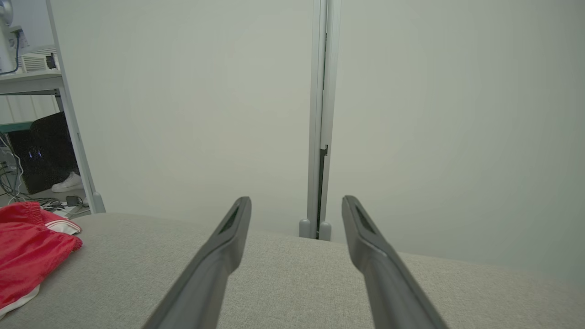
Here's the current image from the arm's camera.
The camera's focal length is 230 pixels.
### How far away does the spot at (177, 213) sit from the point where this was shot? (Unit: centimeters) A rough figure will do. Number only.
92

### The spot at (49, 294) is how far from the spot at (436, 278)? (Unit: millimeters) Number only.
554

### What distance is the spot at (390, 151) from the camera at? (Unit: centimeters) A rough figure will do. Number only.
64

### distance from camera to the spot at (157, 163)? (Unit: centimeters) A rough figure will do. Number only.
87

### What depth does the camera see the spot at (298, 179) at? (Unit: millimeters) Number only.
746

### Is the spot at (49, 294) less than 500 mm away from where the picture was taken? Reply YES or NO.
YES

